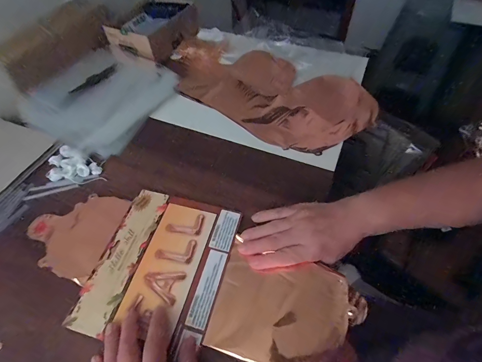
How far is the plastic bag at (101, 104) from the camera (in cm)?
53.1
